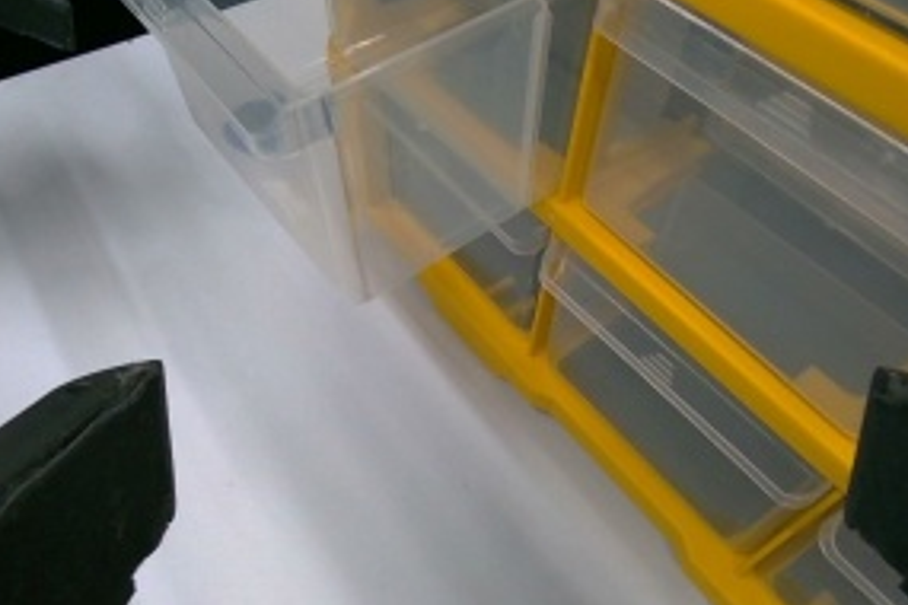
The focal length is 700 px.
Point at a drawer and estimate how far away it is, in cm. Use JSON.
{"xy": [734, 491], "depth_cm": 24.8}
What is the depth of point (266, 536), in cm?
29.3
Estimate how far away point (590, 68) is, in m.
0.196
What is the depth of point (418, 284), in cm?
37.1
